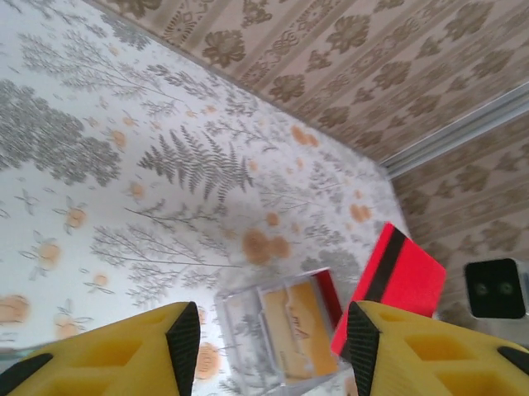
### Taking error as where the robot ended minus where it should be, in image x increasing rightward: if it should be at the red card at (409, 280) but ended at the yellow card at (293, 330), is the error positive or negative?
Negative

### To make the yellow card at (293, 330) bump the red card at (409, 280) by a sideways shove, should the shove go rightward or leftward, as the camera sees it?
Rightward

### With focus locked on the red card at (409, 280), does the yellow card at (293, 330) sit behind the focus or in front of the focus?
Behind the focus

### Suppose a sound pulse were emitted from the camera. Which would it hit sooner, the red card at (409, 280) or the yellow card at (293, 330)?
The red card

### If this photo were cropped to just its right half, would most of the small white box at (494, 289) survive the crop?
Yes

